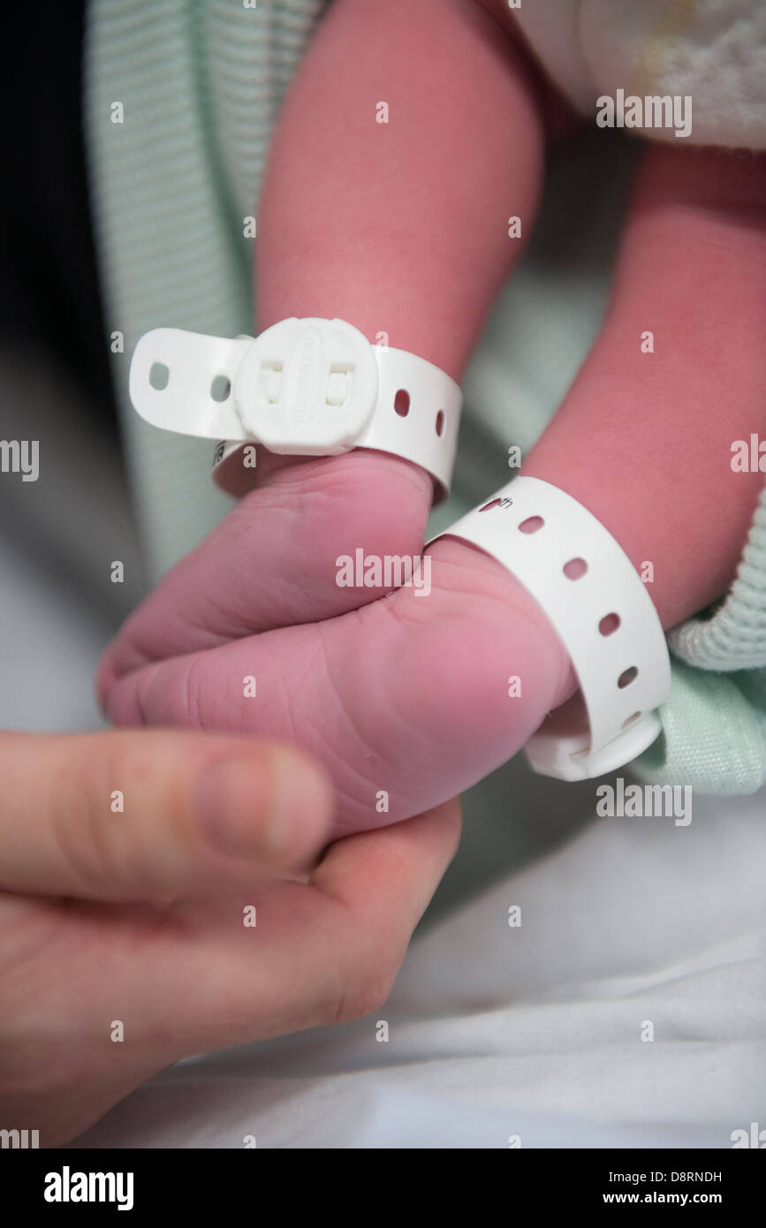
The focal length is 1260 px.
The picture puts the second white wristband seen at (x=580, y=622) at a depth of 18cm.
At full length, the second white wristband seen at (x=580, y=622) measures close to 4cm.
